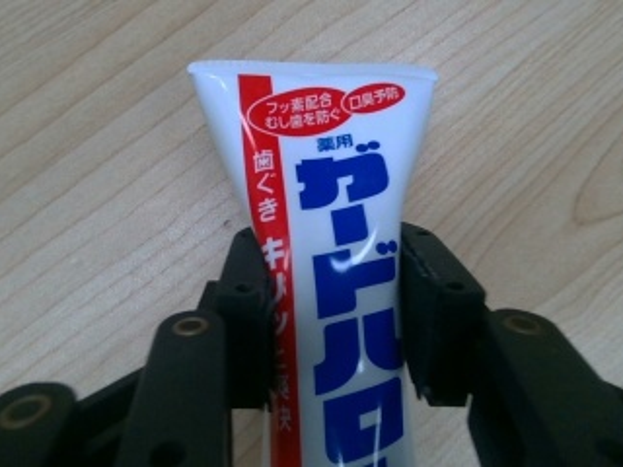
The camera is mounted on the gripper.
depth of the white toothpaste tube at [331, 195]
(in centimetres) Round it. Answer: 8cm
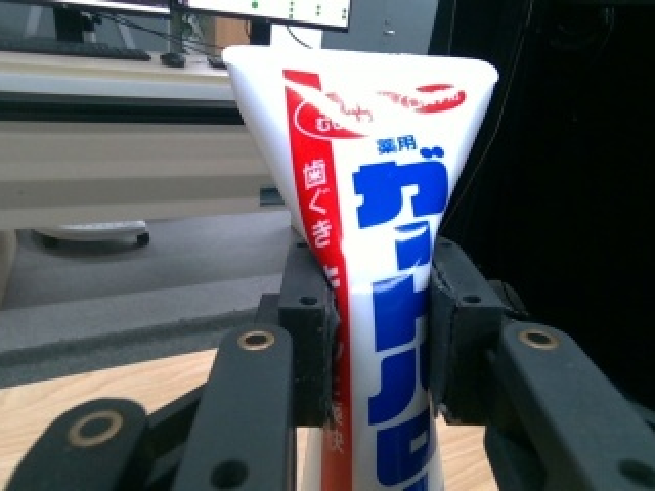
depth of the surface at [346, 299]
(in centimetres) Round it. Answer: 9cm
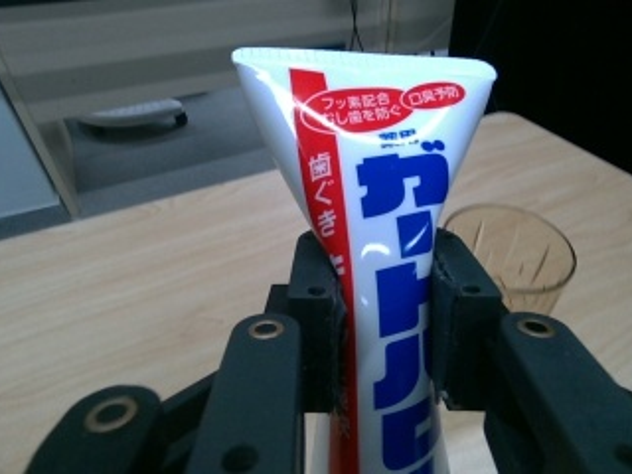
depth of the tube at [376, 228]
(in centimetres) Round it. Answer: 8cm
